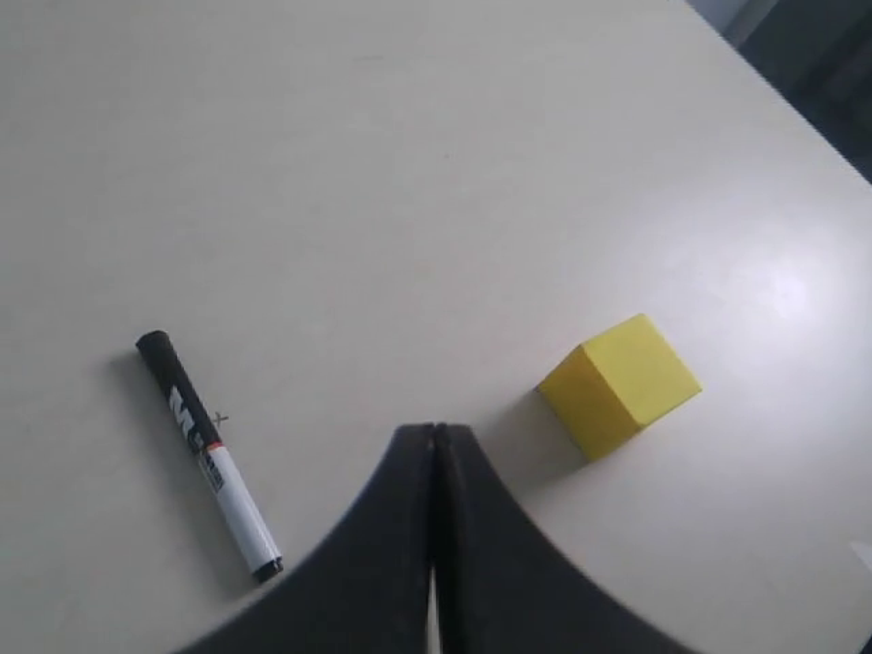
- Looking at the picture, what's the actual width of the yellow cube? No need to be exact.
- 6 cm
- What's the end-to-end length of the yellow cube? No need to be exact.
- 8 cm
